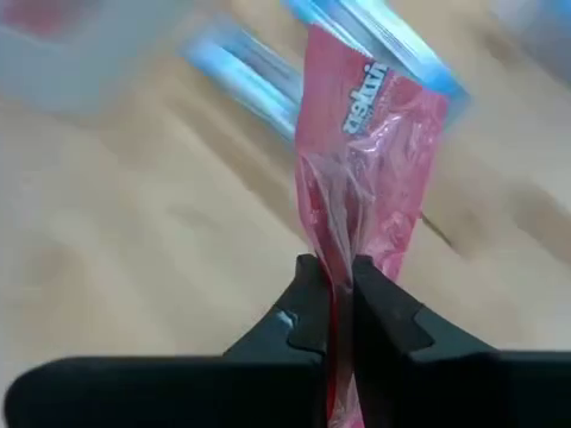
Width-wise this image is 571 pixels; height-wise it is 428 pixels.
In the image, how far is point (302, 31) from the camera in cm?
19.3

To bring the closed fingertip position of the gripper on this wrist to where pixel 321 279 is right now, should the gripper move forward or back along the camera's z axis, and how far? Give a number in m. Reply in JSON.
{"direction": "back", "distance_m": 0.020}

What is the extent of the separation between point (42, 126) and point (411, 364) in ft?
0.788

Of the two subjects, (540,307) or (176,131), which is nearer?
(540,307)

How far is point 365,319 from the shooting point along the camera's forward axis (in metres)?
0.080

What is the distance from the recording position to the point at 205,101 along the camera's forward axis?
0.657 feet

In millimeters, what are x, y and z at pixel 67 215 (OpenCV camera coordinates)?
(-115, 1, 209)

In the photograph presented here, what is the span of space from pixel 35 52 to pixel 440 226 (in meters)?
0.244

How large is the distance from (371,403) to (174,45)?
202 mm

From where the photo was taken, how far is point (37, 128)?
225 millimetres

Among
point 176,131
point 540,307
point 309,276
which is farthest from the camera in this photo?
point 176,131

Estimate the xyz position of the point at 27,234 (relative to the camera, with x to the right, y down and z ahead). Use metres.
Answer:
(-0.138, 0.011, 0.214)

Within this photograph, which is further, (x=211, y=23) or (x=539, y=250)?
(x=211, y=23)

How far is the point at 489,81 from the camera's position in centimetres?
16.6

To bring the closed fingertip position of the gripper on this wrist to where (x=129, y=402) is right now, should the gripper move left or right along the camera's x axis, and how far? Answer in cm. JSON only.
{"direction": "left", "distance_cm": 3.0}

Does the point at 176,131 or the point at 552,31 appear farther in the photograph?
the point at 176,131

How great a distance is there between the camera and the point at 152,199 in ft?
0.651

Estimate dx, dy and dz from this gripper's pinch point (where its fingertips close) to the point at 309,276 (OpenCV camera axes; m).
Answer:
(-0.011, -0.003, -0.018)

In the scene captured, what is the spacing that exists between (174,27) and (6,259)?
0.507 feet

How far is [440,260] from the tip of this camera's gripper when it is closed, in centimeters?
7.0

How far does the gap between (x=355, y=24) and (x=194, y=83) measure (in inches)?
3.41

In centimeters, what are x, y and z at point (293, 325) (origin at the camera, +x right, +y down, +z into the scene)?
(0.1, 1.9, 6.7)

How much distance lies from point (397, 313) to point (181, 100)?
171mm

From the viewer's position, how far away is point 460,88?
166 millimetres

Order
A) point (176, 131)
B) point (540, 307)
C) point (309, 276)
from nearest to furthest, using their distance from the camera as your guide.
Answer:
point (309, 276)
point (540, 307)
point (176, 131)

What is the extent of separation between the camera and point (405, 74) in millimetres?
165

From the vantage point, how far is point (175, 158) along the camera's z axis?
19.9 cm
